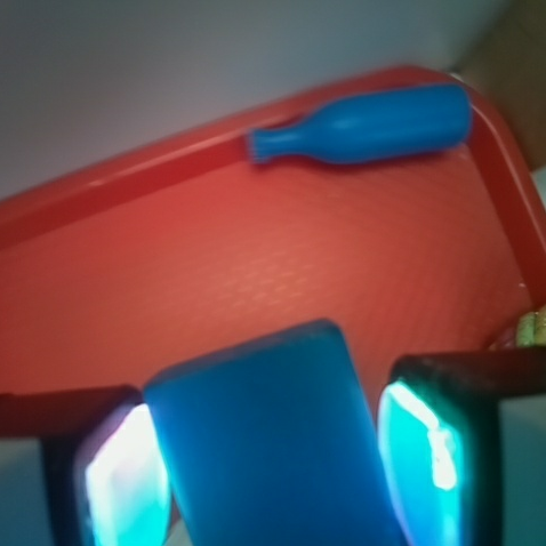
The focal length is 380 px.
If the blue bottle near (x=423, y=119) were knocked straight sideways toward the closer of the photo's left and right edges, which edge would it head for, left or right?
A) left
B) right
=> B
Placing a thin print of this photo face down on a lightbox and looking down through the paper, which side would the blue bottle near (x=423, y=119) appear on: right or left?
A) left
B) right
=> A
